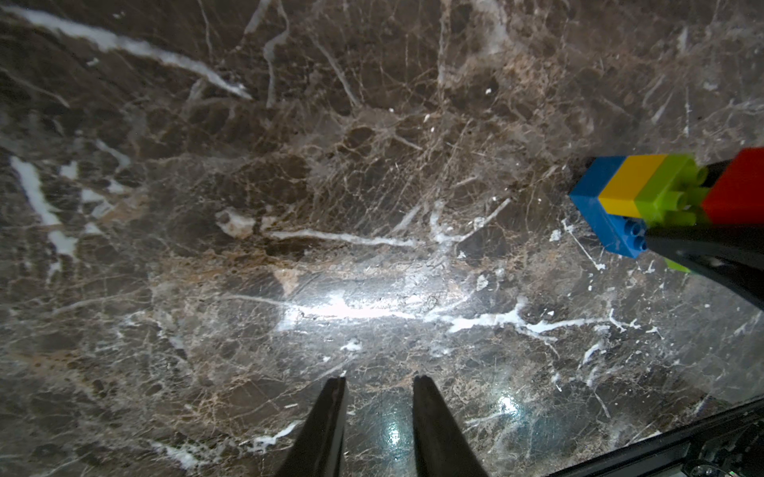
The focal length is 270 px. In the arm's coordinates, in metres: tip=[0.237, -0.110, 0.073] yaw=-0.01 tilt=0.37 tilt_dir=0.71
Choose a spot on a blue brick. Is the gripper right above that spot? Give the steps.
Blue brick: pixel (619, 232)
Going straight down, the gripper lands at: (347, 305)
Offset right in the picture ≈ 0.177 m
Offset up in the picture ≈ 0.034 m
Picture right, in the arm's axes = (cos(yaw), sin(yaw)) = (cos(-0.01), sin(-0.01)) = (1.000, -0.010)
Picture up, in the arm's axes = (-sin(yaw), cos(yaw)) = (0.010, 1.000)
Move = offset right * picture right + offset up * picture up = 0.177 * (1.000, -0.010) + 0.034 * (0.010, 1.000) = (0.177, 0.032) m
Target = tip + move = (0.237, -0.110) + (0.177, 0.032) = (0.414, -0.078) m
Distance to move = sqrt(0.177^2 + 0.032^2) = 0.180 m
Lined up (within 0.02 m)? 0.180 >= 0.02, so no
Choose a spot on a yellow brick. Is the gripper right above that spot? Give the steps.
Yellow brick: pixel (638, 169)
Going straight down, the gripper lands at: (347, 305)
Offset right in the picture ≈ 0.168 m
Offset up in the picture ≈ 0.071 m
Picture right, in the arm's axes = (cos(yaw), sin(yaw)) = (cos(-0.01), sin(-0.01)) = (1.000, -0.010)
Picture up, in the arm's axes = (-sin(yaw), cos(yaw)) = (0.010, 1.000)
Move = offset right * picture right + offset up * picture up = 0.168 * (1.000, -0.010) + 0.071 * (0.010, 1.000) = (0.169, 0.069) m
Target = tip + move = (0.237, -0.110) + (0.169, 0.069) = (0.406, -0.041) m
Distance to move = sqrt(0.169^2 + 0.069^2) = 0.183 m
Lined up (within 0.02 m)? 0.183 >= 0.02, so no
